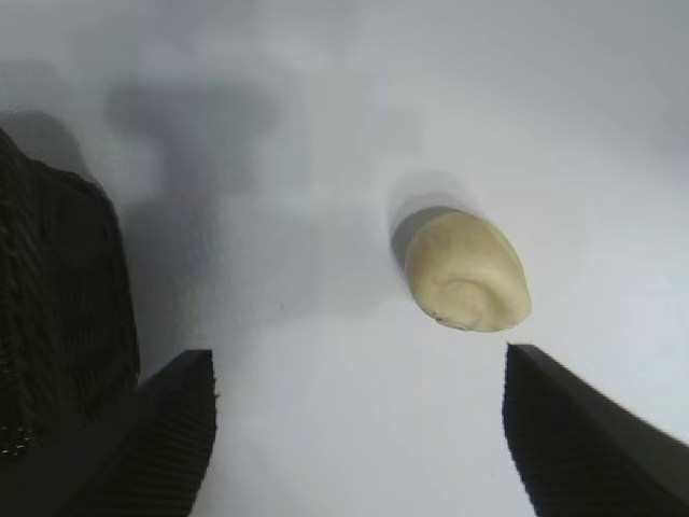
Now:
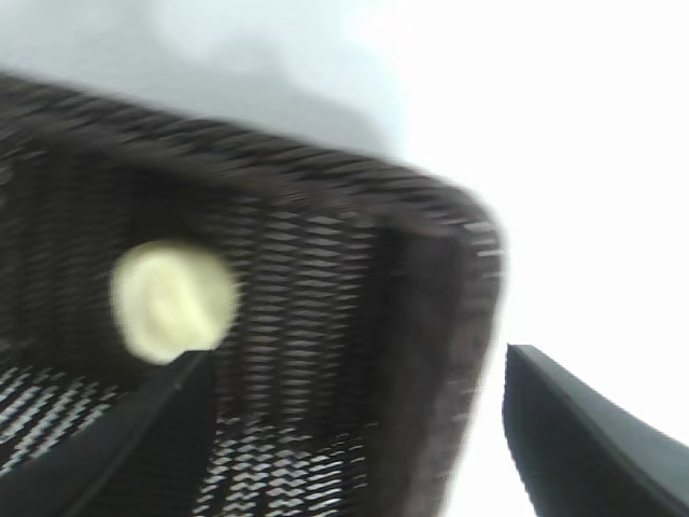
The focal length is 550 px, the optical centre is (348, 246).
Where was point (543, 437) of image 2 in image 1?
on the gripper
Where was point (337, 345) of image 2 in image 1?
out of view
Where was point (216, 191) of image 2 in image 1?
out of view
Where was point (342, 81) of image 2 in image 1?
out of view
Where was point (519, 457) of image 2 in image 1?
on the gripper
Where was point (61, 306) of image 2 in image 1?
out of view
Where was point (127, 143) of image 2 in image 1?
out of view
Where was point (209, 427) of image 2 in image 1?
on the gripper
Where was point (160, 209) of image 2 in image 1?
out of view
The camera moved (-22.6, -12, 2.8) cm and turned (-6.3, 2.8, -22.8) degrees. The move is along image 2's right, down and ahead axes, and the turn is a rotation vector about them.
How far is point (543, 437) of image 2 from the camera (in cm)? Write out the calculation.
Same point in image 1: it moves with the camera, so can't triangulate
Estimated depth: about 10.1 cm
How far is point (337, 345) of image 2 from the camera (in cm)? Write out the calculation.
Same point in image 1: out of view, so can't triangulate
Estimated depth: about 29.9 cm
